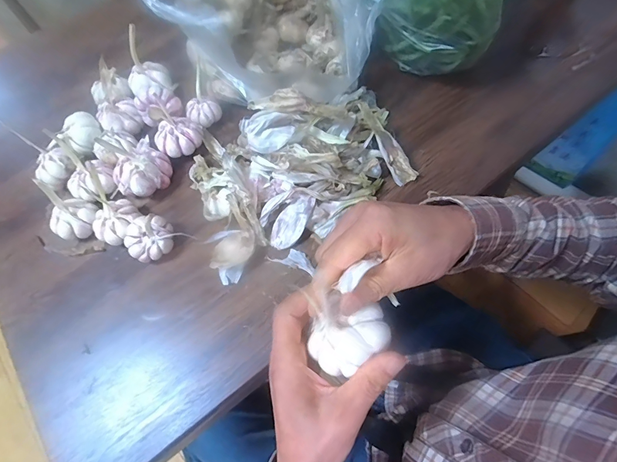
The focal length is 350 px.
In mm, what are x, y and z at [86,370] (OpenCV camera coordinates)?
(-222, 140, 353)

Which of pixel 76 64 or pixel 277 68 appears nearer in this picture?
pixel 277 68

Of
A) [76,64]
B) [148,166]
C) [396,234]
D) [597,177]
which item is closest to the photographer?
[396,234]

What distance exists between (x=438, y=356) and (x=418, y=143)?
0.305 meters

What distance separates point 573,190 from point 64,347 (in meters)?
1.347

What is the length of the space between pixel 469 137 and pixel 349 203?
0.187 m

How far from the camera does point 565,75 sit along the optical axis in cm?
47.2

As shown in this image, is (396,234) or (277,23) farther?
(277,23)

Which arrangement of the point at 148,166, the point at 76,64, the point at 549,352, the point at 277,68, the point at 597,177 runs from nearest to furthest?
the point at 148,166 < the point at 277,68 < the point at 76,64 < the point at 549,352 < the point at 597,177

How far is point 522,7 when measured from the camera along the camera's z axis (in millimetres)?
522

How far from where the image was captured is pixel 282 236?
38.8 centimetres

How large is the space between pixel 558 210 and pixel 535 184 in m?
1.064

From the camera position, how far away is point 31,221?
0.437 metres

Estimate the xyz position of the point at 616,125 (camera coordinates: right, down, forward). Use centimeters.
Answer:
(82.4, -28.2, 91.7)

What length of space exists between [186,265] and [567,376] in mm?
365

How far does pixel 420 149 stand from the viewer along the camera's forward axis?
1.421 ft

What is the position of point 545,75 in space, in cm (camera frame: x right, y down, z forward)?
(32.5, -21.3, 47.1)

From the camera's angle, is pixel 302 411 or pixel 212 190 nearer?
pixel 302 411

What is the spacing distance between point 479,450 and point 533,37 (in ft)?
1.779

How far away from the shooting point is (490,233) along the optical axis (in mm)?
250

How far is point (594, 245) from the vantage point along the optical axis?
0.992 ft

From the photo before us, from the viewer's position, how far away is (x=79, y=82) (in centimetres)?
54.5

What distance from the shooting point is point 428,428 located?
0.320 m
